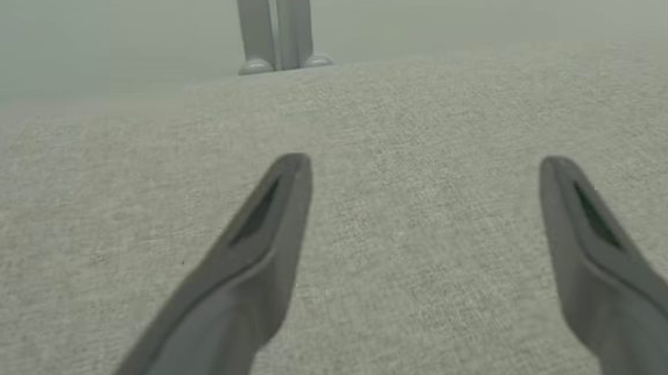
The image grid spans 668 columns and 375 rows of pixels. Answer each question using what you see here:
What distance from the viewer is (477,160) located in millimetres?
250

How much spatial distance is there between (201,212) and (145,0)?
453 millimetres

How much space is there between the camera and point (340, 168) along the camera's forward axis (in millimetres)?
251

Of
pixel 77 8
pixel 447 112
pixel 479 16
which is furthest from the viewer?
pixel 479 16

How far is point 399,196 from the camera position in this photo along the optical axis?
0.763ft

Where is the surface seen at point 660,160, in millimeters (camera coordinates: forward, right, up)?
(243, 149, 12)

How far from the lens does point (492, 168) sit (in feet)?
0.799

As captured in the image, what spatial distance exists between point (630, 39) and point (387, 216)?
0.871 ft

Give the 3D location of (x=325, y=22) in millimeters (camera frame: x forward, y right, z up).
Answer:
(655, -9, 193)

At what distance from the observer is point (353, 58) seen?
69.0cm

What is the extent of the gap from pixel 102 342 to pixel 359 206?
0.100 meters

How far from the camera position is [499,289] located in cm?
18.9

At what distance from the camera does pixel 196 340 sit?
71mm

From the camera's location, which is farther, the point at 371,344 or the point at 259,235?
the point at 371,344

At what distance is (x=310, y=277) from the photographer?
0.200 m

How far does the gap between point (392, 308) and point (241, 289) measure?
0.377 ft

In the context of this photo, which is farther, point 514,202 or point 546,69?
point 546,69

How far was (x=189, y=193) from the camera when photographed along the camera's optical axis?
0.798 feet

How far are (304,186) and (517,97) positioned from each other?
0.753 feet

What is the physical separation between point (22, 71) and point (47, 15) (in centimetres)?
6.8

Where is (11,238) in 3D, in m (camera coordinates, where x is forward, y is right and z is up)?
(0.228, -0.119, -0.018)

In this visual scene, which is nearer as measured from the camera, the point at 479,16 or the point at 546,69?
the point at 546,69

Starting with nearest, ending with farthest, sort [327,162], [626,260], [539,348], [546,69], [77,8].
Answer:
[626,260]
[539,348]
[327,162]
[546,69]
[77,8]
